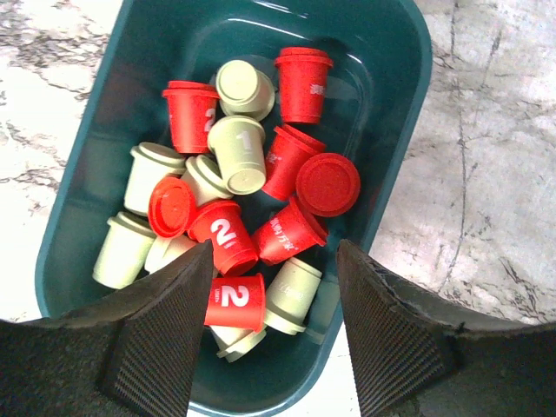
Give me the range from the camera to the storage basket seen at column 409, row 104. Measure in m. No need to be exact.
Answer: 0.17m
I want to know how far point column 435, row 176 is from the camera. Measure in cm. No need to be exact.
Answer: 23cm
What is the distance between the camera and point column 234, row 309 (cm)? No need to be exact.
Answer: 19cm
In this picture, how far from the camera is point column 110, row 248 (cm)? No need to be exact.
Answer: 21cm
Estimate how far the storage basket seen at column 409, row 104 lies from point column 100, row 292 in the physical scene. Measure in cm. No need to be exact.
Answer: 22cm
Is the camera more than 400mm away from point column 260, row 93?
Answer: Nope
